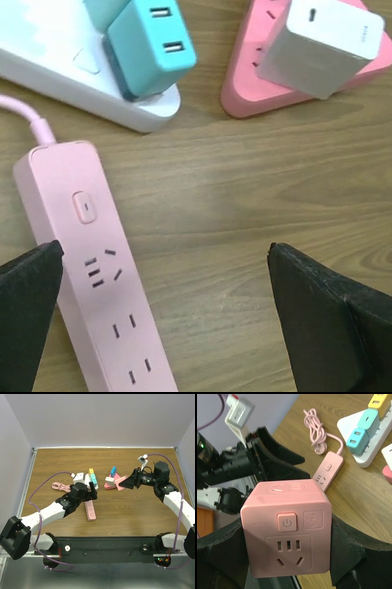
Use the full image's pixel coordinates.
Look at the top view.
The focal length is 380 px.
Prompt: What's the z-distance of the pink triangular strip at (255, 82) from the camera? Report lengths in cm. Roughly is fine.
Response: 26 cm

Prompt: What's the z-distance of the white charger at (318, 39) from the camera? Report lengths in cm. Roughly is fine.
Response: 21 cm

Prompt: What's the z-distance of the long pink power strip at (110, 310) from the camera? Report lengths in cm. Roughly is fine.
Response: 21 cm

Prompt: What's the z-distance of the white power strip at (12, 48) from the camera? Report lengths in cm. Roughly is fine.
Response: 19 cm

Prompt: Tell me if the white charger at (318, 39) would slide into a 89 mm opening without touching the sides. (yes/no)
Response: yes

